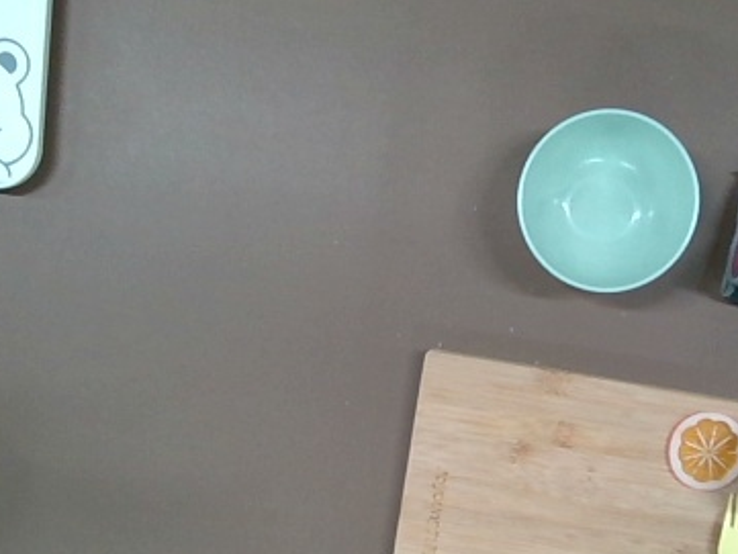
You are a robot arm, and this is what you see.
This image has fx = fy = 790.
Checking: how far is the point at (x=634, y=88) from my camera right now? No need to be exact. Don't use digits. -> Fifty-six centimetres
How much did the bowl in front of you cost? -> I can't tell what the bowl cost from a photo.
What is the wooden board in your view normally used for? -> It is normally used as a surface for cutting or serving food.
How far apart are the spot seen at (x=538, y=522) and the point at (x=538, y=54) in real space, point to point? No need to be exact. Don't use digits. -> Thirty-four centimetres
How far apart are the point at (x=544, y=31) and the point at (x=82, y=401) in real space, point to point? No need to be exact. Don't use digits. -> Forty-five centimetres
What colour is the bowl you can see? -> The bowl is a pale mint green.
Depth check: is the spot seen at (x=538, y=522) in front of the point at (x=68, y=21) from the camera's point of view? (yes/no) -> Yes
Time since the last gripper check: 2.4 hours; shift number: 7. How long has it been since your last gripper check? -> It has been 2.4 hours since my last gripper check.
